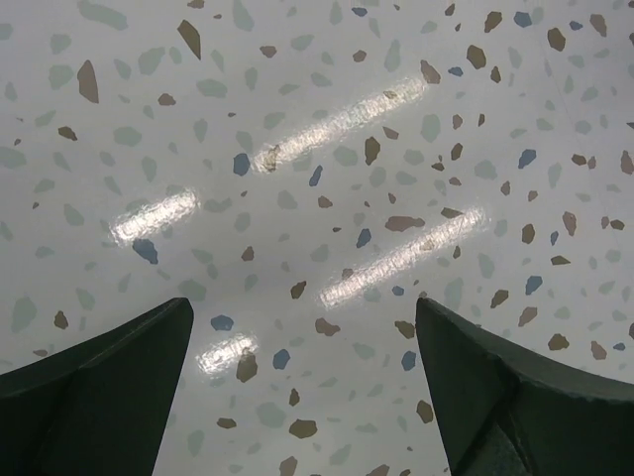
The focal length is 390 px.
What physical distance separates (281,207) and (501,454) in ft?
0.729

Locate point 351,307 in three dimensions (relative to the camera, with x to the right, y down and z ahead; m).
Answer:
(0.021, 0.050, 0.293)

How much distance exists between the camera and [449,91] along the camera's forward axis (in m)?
0.293

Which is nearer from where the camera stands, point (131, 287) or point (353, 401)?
point (131, 287)

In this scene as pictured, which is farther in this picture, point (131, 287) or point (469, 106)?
point (469, 106)

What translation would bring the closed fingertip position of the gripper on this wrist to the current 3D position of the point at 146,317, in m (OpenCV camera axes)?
(-0.046, -0.001, -0.031)

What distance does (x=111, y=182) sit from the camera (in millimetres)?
260

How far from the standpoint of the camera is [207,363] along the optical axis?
10.97 inches

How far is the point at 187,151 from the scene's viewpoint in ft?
0.875

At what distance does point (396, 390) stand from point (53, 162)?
296mm

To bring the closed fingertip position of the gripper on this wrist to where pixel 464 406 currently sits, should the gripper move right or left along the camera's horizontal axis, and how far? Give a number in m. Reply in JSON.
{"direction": "right", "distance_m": 0.045}

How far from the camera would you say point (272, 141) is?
275 mm

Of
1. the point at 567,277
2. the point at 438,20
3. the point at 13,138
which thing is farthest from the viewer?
the point at 567,277

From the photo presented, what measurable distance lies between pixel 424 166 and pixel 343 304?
122 mm

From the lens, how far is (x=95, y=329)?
265 millimetres

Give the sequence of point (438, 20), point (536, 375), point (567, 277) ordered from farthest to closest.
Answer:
point (567, 277)
point (438, 20)
point (536, 375)

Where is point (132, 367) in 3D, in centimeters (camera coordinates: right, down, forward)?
(-5.0, 3.3, 10.0)

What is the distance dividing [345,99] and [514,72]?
5.47 inches

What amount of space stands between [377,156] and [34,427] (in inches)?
10.16

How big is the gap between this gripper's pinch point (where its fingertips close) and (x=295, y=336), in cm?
14.8

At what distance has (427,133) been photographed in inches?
11.54

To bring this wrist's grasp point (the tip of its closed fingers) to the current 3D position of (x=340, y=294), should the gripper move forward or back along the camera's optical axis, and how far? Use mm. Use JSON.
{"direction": "forward", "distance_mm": 143}

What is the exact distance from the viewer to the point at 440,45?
29.0 cm

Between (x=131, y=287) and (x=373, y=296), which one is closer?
(x=131, y=287)

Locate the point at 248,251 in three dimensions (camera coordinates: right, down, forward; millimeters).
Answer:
(-54, 7, 278)

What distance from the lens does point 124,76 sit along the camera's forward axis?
0.843 ft

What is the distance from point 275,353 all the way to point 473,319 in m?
0.159
